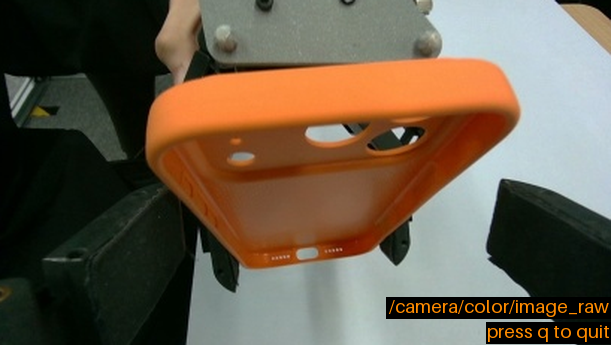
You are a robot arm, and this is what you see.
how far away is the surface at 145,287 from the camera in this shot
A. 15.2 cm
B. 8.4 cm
B.
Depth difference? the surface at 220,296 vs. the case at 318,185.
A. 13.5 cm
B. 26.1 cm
A.
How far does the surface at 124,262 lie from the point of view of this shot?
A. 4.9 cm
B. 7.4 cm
B.
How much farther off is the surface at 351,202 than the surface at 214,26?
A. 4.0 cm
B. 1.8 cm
A.
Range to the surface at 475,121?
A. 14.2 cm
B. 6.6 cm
B.
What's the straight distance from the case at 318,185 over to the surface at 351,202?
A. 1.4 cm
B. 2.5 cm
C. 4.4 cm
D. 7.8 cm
B.
